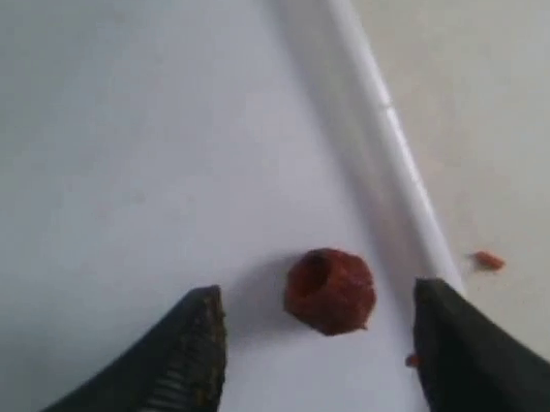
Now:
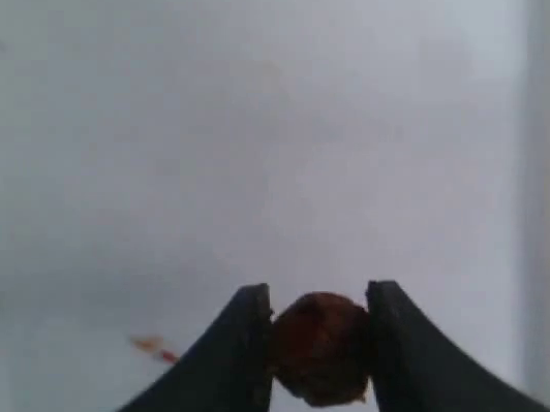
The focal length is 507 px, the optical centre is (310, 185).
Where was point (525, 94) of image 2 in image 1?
out of view
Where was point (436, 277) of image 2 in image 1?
[237, 141]
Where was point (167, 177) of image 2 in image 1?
out of view
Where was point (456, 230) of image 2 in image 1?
[240, 86]
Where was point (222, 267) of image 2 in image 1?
[7, 201]
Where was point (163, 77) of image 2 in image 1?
out of view
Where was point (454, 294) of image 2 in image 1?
[263, 153]
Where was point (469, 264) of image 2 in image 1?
[268, 117]
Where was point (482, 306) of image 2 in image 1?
[298, 155]
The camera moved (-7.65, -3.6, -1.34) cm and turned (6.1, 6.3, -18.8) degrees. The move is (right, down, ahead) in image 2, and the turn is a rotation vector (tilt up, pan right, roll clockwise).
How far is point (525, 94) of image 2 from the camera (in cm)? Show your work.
Match in image 1: out of view, so can't triangulate
Depth by eye: about 16.5 cm
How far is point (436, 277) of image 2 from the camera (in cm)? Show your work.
Match in image 1: (237, 141)
Lens distortion: small
With the camera's turn undone = (237, 141) rotated by (-6.1, -6.3, 18.8) degrees = (190, 163)
Parallax in x = 190 - 436 = -246 px
Pixels from centre = 190 - 310 = -120 px
Depth = (focal length * move right - pixels from centre * move ahead) / parallax = (507 * (-7.65) - (-120) * (-1.34)) / (-246) = (-3878.55 - 160.8) / (-246) = -4039.35 / (-246) = 16.4 cm
